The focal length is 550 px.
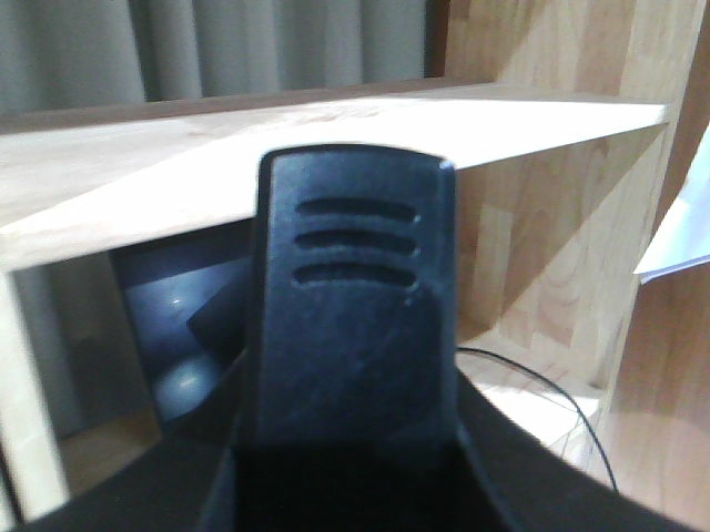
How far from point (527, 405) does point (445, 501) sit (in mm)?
600

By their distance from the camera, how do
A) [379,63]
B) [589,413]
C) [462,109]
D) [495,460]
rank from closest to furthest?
[495,460] < [462,109] < [589,413] < [379,63]

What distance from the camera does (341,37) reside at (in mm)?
721

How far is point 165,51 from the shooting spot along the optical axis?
23.19 inches

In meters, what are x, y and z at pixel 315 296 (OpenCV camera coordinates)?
(-0.004, 0.008, 0.083)

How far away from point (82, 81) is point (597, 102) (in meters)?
0.500

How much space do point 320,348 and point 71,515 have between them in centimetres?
3.7

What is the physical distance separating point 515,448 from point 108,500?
0.053 metres

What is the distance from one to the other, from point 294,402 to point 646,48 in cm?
57.1

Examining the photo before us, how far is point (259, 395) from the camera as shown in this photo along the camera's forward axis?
0.081 metres

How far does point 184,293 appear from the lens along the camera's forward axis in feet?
1.842

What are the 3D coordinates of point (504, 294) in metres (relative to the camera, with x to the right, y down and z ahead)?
(0.217, 0.068, 0.737)

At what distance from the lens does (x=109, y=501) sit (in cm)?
6.8

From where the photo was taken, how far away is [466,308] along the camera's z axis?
2.633 ft

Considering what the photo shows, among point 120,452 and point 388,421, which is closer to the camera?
point 388,421

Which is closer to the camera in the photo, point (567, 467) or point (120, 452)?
point (567, 467)

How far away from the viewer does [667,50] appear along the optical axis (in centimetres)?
51.3

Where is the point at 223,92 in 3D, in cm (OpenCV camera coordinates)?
(-14.1, -18.1, 65.8)

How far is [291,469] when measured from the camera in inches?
3.11

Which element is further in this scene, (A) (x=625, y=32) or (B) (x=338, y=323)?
(A) (x=625, y=32)

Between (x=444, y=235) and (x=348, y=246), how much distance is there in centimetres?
1.6

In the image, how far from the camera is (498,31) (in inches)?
25.63

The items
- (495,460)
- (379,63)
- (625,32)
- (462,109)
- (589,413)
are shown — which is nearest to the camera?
(495,460)
